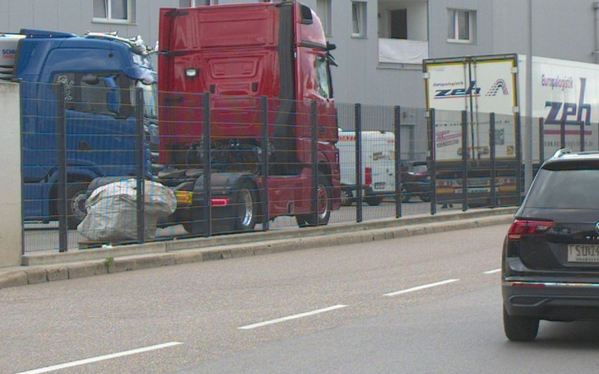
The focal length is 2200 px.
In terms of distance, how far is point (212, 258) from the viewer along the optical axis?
29825mm

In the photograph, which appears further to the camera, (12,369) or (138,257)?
(138,257)

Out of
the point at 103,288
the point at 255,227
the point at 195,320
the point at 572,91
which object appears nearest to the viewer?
the point at 195,320

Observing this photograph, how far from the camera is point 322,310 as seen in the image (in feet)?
71.5

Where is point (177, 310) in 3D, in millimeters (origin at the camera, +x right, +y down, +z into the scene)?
(-1195, 1200, 21531)

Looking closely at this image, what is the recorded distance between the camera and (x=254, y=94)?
123ft

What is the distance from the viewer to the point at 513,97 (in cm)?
5808

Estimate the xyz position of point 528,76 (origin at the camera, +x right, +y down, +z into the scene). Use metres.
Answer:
(5.96, -2.84, 57.54)

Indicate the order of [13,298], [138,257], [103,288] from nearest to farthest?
[13,298]
[103,288]
[138,257]

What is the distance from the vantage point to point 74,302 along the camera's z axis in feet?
72.3

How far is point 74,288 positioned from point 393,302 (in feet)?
11.8

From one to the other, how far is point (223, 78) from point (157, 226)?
7.75 m

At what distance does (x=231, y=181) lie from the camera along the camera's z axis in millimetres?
31890

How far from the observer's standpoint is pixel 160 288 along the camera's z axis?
24.2 m

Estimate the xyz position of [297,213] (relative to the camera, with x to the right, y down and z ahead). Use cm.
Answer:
(-3, 43, 3553)

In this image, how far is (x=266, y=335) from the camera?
19.1 meters

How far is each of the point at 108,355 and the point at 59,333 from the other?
195cm

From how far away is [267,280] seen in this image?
2607 centimetres

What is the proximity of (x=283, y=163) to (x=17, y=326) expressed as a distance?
591 inches

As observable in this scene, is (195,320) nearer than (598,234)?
No

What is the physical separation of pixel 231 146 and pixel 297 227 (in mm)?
3090

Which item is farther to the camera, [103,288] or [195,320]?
[103,288]

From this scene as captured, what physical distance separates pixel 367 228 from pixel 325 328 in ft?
59.4
